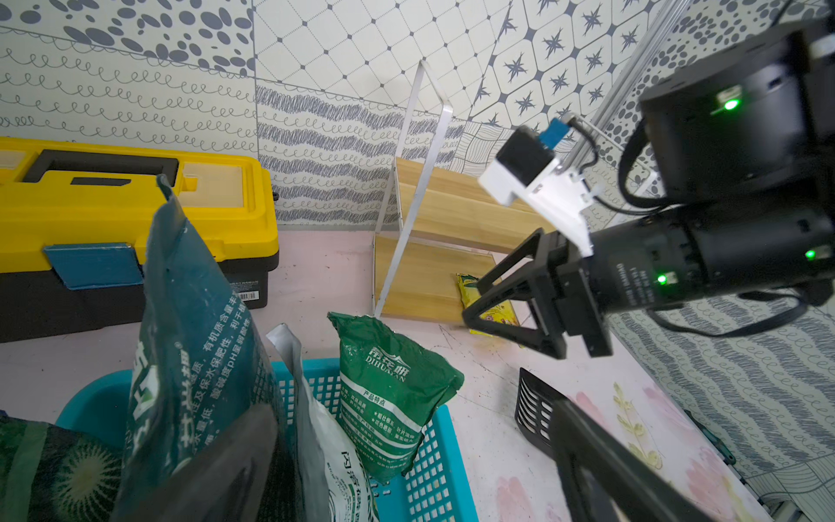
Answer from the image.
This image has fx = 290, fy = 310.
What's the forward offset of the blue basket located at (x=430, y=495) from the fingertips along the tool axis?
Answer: 11.2 cm
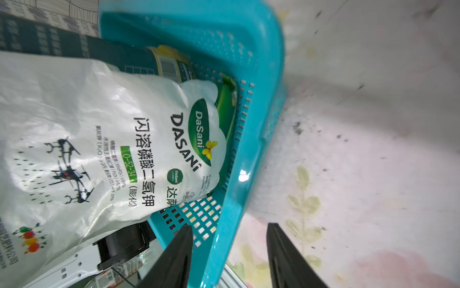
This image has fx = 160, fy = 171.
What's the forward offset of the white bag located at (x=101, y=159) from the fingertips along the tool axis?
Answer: 7.1 cm
